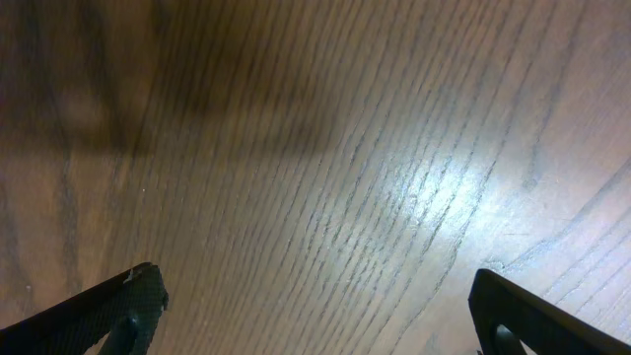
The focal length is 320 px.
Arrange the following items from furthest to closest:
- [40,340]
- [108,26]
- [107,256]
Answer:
1. [107,256]
2. [108,26]
3. [40,340]

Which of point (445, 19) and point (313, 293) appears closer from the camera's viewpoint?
point (445, 19)

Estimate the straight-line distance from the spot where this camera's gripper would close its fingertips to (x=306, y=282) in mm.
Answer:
71

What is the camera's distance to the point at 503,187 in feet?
0.51

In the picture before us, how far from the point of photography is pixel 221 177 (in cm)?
13.9

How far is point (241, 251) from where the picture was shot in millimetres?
153

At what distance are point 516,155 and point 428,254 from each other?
6.4cm

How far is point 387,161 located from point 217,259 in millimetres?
93

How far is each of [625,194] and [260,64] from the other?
0.20m

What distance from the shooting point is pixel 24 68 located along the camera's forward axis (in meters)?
0.12

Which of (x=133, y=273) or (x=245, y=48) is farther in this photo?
(x=245, y=48)

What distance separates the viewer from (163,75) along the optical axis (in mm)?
122

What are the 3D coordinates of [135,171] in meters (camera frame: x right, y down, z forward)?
(-0.075, -0.002, 0.134)

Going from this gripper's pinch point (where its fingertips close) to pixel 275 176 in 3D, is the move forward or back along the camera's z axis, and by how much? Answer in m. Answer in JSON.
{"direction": "forward", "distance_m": 0.046}

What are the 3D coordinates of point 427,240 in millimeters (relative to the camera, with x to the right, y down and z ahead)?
(58, 32, 162)

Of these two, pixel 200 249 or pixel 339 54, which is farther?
pixel 200 249

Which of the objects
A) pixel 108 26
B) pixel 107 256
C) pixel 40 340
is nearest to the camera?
pixel 40 340

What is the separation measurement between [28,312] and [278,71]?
0.17m

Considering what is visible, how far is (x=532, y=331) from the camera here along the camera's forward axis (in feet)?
0.22

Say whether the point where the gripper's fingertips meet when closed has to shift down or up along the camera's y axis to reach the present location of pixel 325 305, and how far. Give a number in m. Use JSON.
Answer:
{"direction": "down", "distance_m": 0.034}

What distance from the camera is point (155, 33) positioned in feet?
0.38

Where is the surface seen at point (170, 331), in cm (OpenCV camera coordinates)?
(-7.4, 8.1, 16.5)

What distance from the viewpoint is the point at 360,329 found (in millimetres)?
178

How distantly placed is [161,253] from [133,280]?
0.236ft

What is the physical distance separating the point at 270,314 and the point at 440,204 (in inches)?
4.06

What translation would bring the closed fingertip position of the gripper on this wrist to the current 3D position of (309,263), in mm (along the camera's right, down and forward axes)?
(-2, 9, 64)

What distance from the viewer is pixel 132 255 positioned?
0.485 feet
